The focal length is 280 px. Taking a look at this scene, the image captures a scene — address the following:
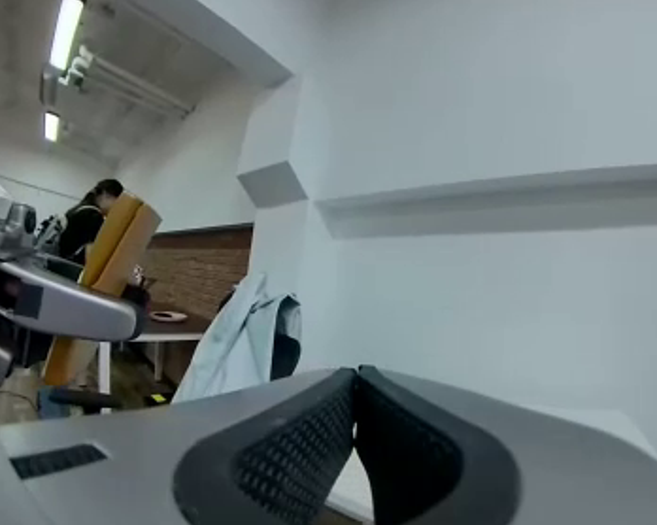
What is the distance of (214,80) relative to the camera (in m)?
2.582

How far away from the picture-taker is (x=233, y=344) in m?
0.921

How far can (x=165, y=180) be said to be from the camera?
9.218 feet

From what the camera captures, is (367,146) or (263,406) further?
(367,146)

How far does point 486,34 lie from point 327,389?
1.382 metres

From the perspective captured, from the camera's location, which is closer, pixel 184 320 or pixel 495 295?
pixel 495 295

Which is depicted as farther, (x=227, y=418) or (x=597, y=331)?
(x=597, y=331)

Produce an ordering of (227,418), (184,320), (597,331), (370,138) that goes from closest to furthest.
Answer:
(227,418), (597,331), (370,138), (184,320)

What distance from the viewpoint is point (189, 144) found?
2564 mm

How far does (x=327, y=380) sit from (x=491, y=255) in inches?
40.34

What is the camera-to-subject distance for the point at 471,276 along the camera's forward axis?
978 mm

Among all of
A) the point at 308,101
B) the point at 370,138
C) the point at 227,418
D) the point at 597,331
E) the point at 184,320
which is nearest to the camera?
the point at 227,418

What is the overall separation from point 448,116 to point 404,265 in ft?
2.046

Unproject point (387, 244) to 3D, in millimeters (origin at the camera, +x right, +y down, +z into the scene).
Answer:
(257, -76, 1216)

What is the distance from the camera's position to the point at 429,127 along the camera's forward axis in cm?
97.4

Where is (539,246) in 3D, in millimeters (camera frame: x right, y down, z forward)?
(725, -41, 831)

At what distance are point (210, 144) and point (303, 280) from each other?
169.0 cm

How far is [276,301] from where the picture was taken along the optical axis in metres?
0.921

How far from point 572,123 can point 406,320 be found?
0.939 m

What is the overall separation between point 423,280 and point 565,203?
60.7cm

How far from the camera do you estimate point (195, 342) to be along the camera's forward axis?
2200 millimetres

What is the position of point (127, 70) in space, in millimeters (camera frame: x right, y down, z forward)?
(-2327, -2042, 2468)

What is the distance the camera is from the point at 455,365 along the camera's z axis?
974mm
